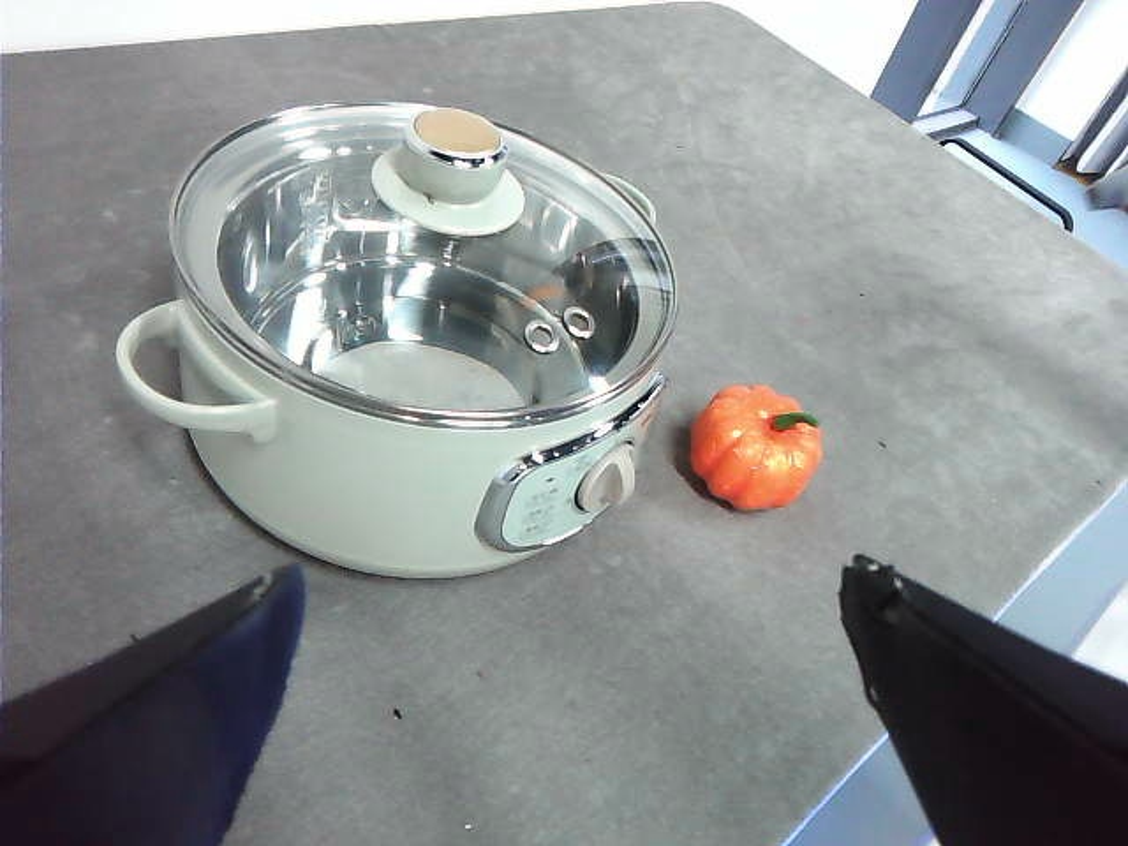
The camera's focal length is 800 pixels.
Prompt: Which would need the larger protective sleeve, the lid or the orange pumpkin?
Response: the lid

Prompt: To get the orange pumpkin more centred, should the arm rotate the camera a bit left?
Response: no

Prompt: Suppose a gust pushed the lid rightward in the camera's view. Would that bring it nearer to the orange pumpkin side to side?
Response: yes

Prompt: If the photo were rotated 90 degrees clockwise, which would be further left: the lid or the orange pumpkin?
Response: the orange pumpkin

